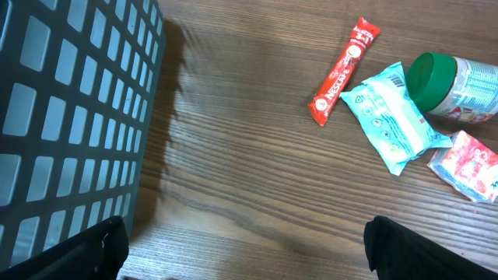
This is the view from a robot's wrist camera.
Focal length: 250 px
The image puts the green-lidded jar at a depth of 265mm.
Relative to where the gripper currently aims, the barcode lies 175mm right and 7mm up.
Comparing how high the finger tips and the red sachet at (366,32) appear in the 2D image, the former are lower.
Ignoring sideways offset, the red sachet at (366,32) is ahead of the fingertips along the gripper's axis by 292mm.
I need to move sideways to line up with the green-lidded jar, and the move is 216mm right.
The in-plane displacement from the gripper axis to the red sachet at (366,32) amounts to 155mm right and 55mm up.
